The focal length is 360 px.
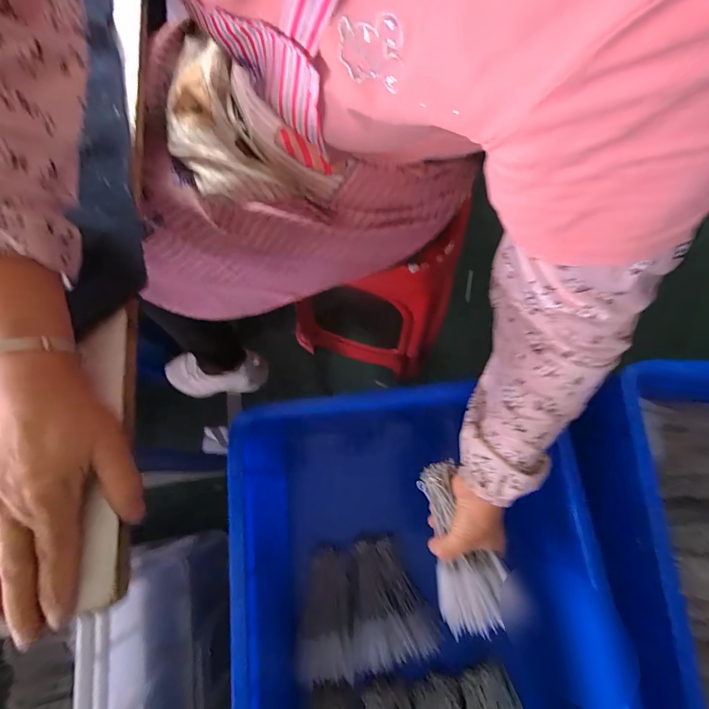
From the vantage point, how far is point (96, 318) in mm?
273

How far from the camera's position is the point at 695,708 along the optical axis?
1.208 ft

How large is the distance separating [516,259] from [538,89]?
14.4cm

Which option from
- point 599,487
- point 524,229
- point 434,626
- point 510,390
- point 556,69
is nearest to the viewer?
point 556,69

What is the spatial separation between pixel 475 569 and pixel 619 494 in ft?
0.777

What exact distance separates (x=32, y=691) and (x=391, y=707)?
0.480 meters

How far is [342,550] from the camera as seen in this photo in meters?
0.610

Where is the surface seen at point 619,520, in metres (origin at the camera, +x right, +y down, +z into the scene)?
(0.340, 0.213, 0.461)

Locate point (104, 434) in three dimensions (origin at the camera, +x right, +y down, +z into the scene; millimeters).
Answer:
(-165, 53, 238)

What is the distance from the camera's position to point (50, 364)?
0.232m

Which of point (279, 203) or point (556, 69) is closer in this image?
point (556, 69)

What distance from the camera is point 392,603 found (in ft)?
1.802

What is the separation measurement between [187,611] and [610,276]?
29.00 inches

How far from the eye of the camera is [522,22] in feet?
0.432

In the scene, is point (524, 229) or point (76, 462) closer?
point (524, 229)

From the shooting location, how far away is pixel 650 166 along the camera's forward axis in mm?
155

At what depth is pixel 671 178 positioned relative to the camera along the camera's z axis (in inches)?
6.23

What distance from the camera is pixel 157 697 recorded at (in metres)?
0.492

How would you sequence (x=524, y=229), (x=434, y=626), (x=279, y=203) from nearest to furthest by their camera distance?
1. (x=524, y=229)
2. (x=279, y=203)
3. (x=434, y=626)

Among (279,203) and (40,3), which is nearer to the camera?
(40,3)

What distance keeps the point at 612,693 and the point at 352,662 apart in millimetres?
313

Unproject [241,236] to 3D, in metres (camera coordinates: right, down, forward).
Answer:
(-0.125, -0.130, 0.398)
